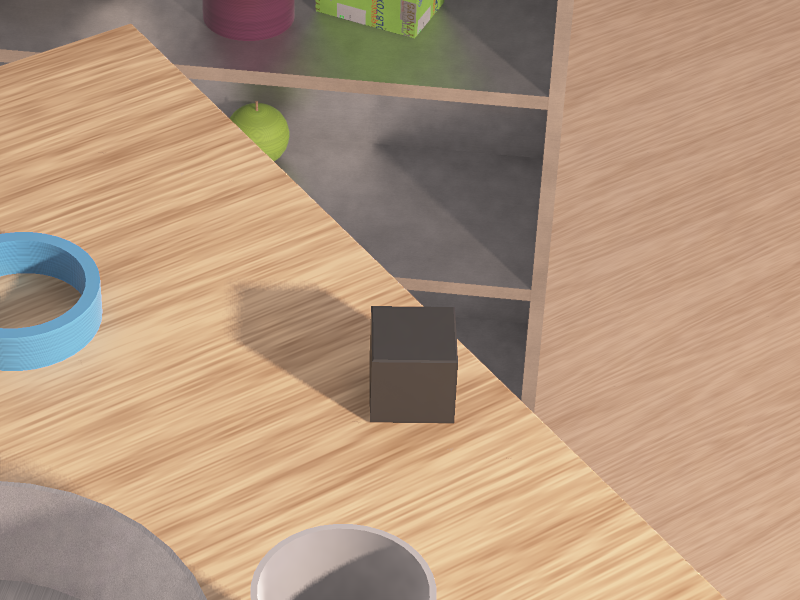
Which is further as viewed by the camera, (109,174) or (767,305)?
(767,305)

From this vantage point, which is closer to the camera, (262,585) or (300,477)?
(262,585)

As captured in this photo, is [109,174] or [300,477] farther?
[109,174]

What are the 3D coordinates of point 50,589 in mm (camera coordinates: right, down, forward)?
(-171, 141, 1103)

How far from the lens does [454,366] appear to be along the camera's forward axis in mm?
1180

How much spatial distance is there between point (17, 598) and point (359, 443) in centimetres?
20.3

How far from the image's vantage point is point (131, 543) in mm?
1082

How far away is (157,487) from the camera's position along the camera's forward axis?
116.4 centimetres

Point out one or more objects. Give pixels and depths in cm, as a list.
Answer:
- block (413,364): 117.9 cm

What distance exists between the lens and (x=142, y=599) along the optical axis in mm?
1078

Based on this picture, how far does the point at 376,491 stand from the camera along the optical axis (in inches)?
45.95

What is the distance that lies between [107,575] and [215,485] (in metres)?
0.097

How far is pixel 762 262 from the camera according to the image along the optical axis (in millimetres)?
2473

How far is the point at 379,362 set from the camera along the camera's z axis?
1178mm

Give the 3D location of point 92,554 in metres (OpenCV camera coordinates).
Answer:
(-0.149, 0.123, 1.093)

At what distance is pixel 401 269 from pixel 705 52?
84.1 centimetres

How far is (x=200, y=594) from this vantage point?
1.049 m

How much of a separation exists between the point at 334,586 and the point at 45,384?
0.863 feet
